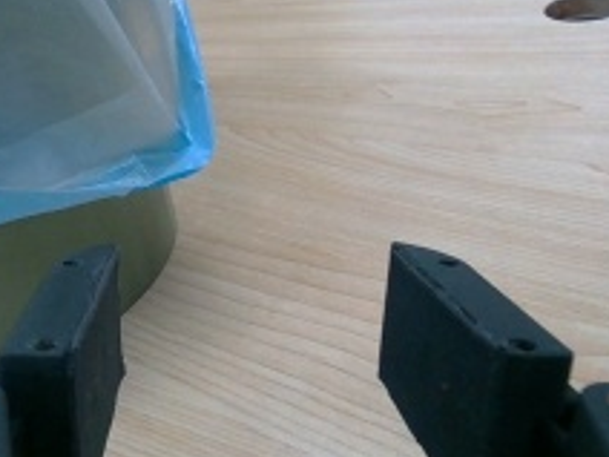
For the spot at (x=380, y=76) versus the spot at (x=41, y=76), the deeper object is the spot at (x=380, y=76).
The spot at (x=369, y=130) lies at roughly 36.0cm from the camera.
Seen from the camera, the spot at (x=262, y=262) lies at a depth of 28.1cm.
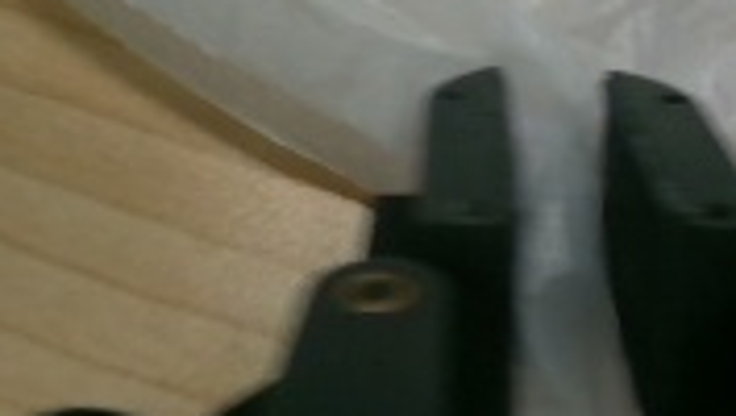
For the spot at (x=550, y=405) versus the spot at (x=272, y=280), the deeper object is the spot at (x=272, y=280).
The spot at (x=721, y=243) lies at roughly 7.1cm from the camera.
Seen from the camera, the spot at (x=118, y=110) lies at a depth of 12.2cm.
